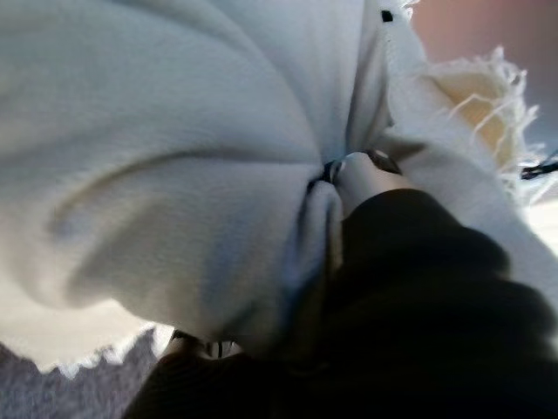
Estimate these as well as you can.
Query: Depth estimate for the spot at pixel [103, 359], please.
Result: The spot at pixel [103, 359] sits 32.0 cm from the camera.
